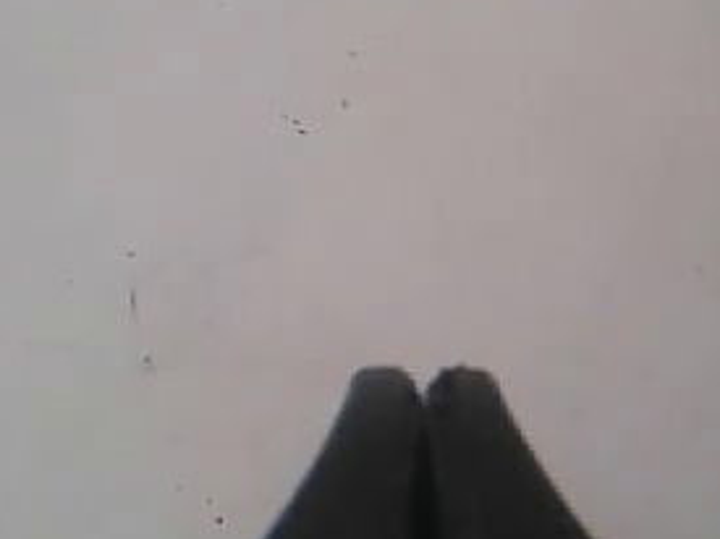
the depth at point (323, 19)?
14in
how far is point (467, 126) from point (179, 252) in real life
4in
the depth at point (585, 430)?
12in
